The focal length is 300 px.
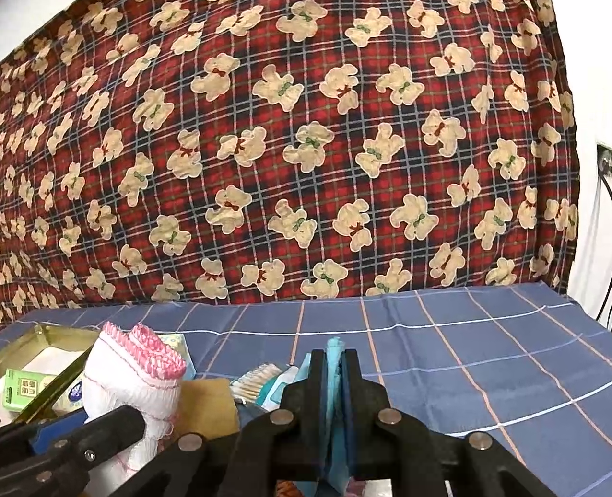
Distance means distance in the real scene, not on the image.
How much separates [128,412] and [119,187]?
1.379 feet

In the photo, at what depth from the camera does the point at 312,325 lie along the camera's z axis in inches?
14.87

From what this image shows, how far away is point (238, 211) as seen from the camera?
42.8cm

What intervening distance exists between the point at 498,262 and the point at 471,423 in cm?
34.6

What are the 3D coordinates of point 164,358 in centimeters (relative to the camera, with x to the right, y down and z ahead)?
(-6.6, 4.8, 11.7)

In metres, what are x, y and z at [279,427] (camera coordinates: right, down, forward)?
(-0.008, 0.047, 0.068)

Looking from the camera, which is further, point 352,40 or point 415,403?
point 352,40

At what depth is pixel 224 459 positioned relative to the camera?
0.199 feet

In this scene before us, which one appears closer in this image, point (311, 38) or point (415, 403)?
point (415, 403)

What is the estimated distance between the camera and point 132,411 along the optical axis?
0.103m

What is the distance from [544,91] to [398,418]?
1.843ft

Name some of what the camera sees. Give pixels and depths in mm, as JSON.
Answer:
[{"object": "blue checked bed sheet", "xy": [495, 360], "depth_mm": 246}, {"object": "cotton swabs", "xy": [257, 379], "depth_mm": 227}]

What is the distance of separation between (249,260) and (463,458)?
0.425 m

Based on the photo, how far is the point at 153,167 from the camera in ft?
1.324

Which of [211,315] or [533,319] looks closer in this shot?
[533,319]

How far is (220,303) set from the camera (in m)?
0.483

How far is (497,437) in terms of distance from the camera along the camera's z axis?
15.3cm

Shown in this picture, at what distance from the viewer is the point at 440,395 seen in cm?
21.5
